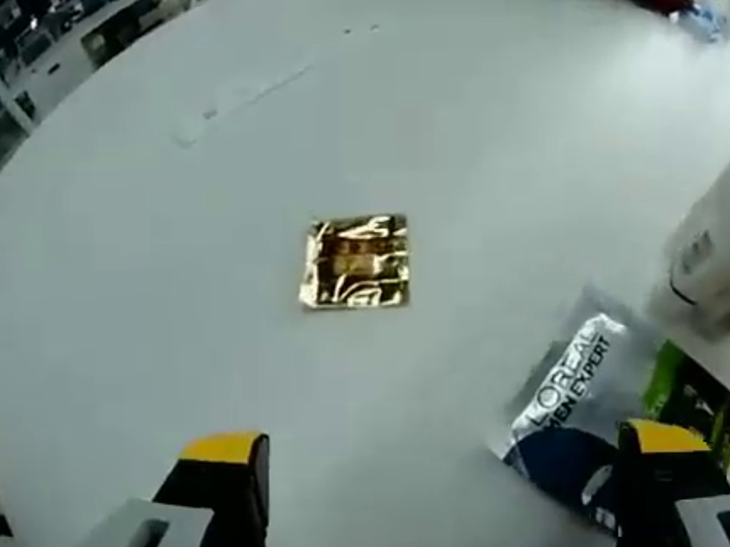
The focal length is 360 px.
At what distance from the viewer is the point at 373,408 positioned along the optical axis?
0.18 metres

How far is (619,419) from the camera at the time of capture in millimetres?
145

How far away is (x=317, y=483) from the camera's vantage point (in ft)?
0.53

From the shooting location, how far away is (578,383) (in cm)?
16.0

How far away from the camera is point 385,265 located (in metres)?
0.21

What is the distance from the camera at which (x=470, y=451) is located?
0.520 feet

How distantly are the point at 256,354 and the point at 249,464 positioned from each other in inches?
4.81

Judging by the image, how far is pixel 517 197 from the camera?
22.6cm

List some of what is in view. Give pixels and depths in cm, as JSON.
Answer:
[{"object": "round white worktop", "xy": [446, 80], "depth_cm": 30.4}, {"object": "gold sachet", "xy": [358, 261], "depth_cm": 21.9}]

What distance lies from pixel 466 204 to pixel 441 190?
21 mm

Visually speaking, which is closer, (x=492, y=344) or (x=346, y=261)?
(x=492, y=344)

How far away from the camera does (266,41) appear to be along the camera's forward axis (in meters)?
0.41

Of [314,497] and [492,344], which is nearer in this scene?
[314,497]

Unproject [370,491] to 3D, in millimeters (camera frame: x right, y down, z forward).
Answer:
(-2, 109, 157)

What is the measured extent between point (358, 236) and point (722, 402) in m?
0.27

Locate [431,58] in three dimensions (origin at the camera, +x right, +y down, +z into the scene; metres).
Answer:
(0.061, -0.229, 0.328)

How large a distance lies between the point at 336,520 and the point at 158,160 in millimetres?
344
